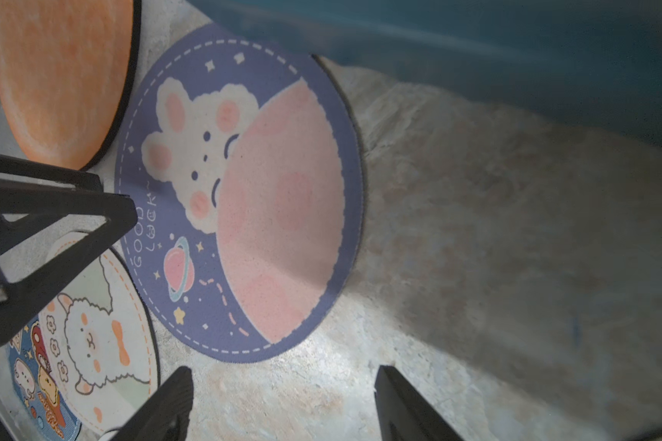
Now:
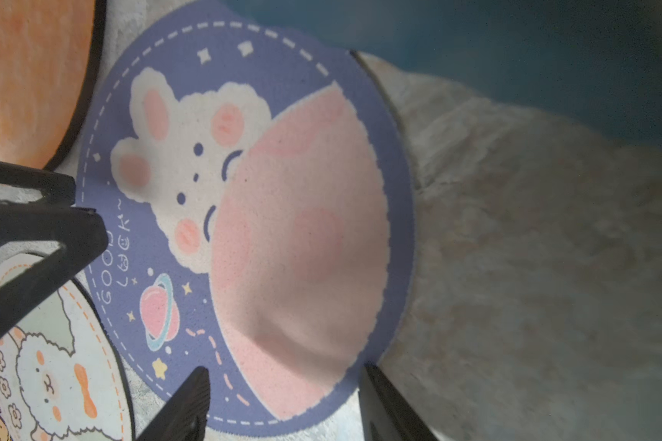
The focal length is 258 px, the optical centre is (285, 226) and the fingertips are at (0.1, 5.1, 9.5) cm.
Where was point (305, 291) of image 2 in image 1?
[287, 237]
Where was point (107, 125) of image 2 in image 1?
[139, 123]
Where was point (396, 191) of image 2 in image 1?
[346, 154]
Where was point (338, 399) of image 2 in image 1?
[315, 321]
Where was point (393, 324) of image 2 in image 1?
[350, 255]
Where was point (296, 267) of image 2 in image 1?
[280, 219]
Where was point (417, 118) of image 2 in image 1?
[362, 100]
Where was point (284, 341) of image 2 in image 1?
[274, 278]
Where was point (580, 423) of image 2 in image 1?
[487, 320]
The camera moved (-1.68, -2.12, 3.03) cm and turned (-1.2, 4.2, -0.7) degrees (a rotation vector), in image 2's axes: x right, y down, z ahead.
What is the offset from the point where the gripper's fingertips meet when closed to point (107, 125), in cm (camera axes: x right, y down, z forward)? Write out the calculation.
In image 1: (139, 123)
Lens distortion: small, but non-square pixels can throw off triangulation
Depth by eye ~ 14.1 cm
Right of the camera ~ -9.7 cm
Down from the camera ~ -5.2 cm
From the fingertips = (right, down, depth) - fingertips = (-9.7, -5.2, 14.1) - (0.1, 5.1, 9.5) = (-9.8, -10.3, 4.6) cm
Between the fingers? no
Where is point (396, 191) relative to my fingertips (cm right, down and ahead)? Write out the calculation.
In image 1: (346, 154)
Lens distortion: small
Corrected for the turn = (346, 154) rotated by (1.2, -4.2, 0.7) degrees = (328, 150)
Disparity in x = 328 - 396 = -68 px
Pixels from centre = 328 - 285 = 43 px
Depth = (focal length * move right - pixels from centre * move ahead) / disparity = (258 * (-1.68) - 43 * 3.03) / (-68) = (-433.44 - 130.29) / (-68) = -563.73 / (-68) = 8.3 cm
Right of the camera = (x - centre x) * depth / focal length = (396 - 285) * 8.3 / 258 = 3.6 cm
Down from the camera = (y - centre y) * depth / focal length = (191 - 226) * 8.3 / 258 = -1.1 cm
From the fingertips = (right, down, depth) - fingertips = (3.6, -1.1, 8.3) - (0.1, 5.1, 9.5) = (3.5, -6.2, -1.2) cm
Between the fingers? no
